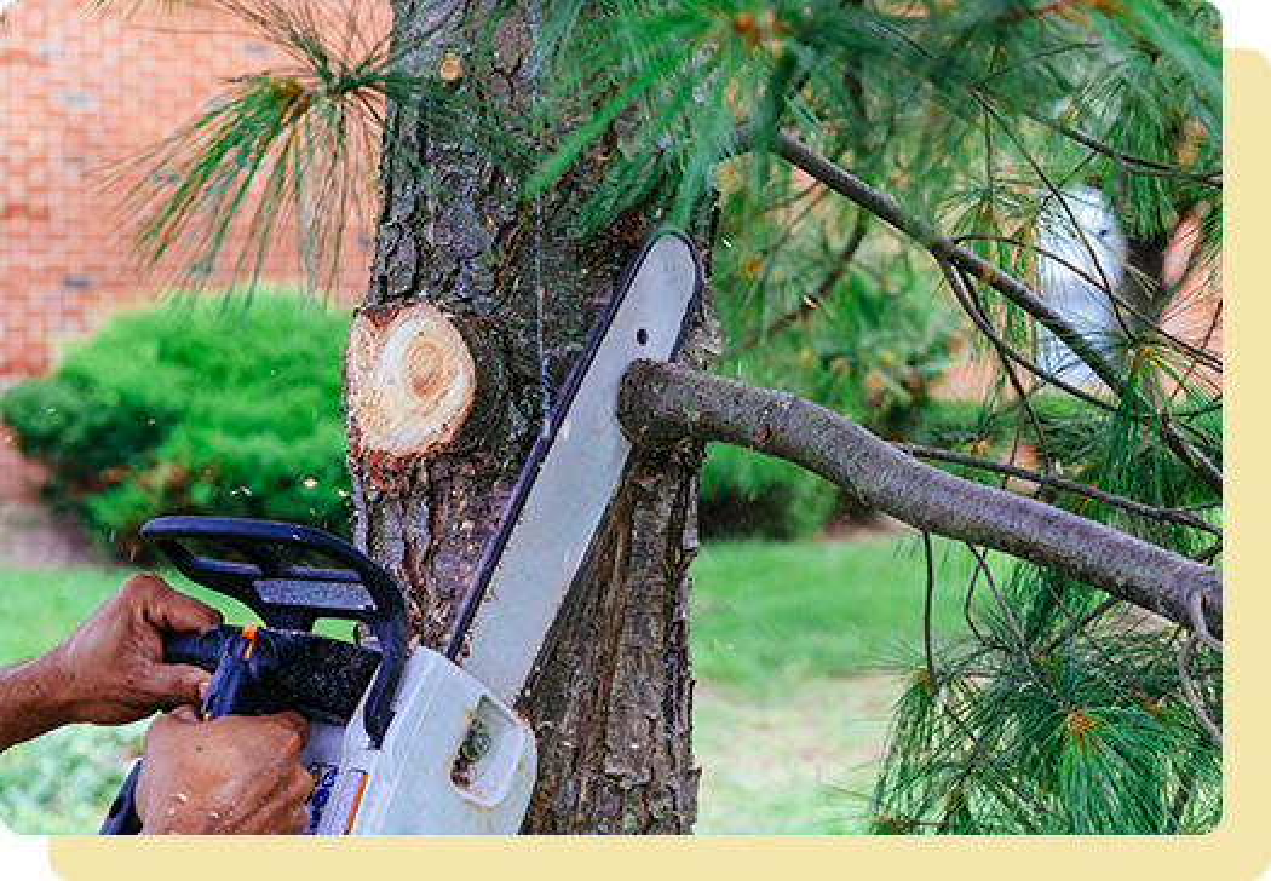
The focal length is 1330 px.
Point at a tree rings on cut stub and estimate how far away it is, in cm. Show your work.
Location: (405, 383)
Endpoints: (393, 468), (417, 303)
Size in the image = sqrt((417 - 393)^2 + (468 - 303)^2) = 167 px
Actual size: about 14.8 cm
Distance from the camera = focal length * actual size / size in the image = 1330 * 14.8 / 167 = 117.9 cm
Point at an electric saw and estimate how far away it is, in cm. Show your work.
Location: (495, 642)
Endpoints: (136, 831), (698, 260)
Size in the image = sqrt((698 - 136)^2 + (831 - 260)^2) = 801 px
Actual size: about 67.5 cm
Distance from the camera = focal length * actual size / size in the image = 1330 * 67.5 / 801 = 112.1 cm
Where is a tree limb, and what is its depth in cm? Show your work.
Location: (909, 487)
Endpoints: (623, 381), (1218, 603)
Size in the image = sqrt((1218 - 623)^2 + (603 - 381)^2) = 635 px
Actual size: about 49.8 cm
Distance from the camera = focal length * actual size / size in the image = 1330 * 49.8 / 635 = 104.3 cm
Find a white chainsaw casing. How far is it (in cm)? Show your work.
Location: (424, 763)
Endpoints: (313, 790), (533, 736)
Size in the image = sqrt((533 - 313)^2 + (790 - 736)^2) = 227 px
Actual size: about 18.2 cm
Distance from the camera = focal length * actual size / size in the image = 1330 * 18.2 / 227 = 106.6 cm
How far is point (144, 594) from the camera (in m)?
1.158
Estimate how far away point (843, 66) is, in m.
0.786
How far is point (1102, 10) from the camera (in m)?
0.767
